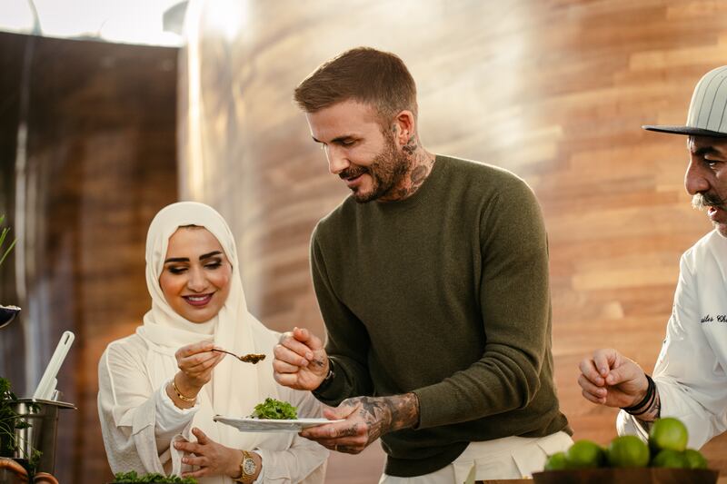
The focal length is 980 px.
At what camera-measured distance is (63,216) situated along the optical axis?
8984 mm

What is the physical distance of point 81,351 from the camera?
873 centimetres

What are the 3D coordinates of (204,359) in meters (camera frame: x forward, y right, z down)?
(2.79, -0.45, 0.33)

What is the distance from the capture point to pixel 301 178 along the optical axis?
548cm

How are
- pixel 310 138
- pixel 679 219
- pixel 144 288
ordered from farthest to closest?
pixel 144 288 > pixel 310 138 > pixel 679 219

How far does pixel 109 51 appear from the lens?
9.07 m

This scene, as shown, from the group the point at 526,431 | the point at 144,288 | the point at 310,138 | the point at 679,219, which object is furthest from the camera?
the point at 144,288

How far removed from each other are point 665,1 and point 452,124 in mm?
1115

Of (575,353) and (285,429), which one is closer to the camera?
(285,429)

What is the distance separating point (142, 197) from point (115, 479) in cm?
709

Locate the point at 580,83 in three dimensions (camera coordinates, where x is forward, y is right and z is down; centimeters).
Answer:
(448, 99, -73)

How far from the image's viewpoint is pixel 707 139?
8.52ft

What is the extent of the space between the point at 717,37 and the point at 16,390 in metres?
7.01

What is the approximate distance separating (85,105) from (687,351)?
7.37 meters

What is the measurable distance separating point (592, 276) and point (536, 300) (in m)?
2.01

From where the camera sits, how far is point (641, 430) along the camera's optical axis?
2627 mm

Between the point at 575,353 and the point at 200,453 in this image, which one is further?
the point at 575,353

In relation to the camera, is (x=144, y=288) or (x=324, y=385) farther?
(x=144, y=288)

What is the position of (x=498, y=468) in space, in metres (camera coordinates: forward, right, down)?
(2.55, 0.35, 0.59)

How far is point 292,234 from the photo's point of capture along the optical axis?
558 cm

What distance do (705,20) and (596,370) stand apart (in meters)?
2.52

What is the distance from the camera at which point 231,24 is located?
21.4 feet

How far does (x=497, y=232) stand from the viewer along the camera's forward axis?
2531mm
